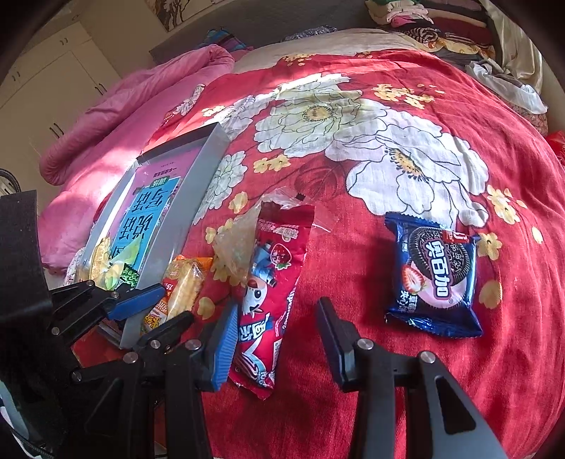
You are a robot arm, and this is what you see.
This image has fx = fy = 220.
(1) Which of these is closer to the viewer: the point at [189, 304] or the point at [246, 363]? Tell me briefly.
Solution: The point at [246, 363].
(2) is the point at [263, 99] closer than 130 mm to the camera
Solution: no
(3) How far away does the point at [433, 105] sit from the point where this was shot? Tell me briefly.
Solution: It's about 170 mm away.
(4) So how far away from us is the point at [418, 179] in this picture? Tell me briefly.
Solution: Depth: 133 mm.
(5) which is nearer, the point at [281, 109] or the point at [213, 333]
Tell me briefly.
Solution: That would be the point at [213, 333].
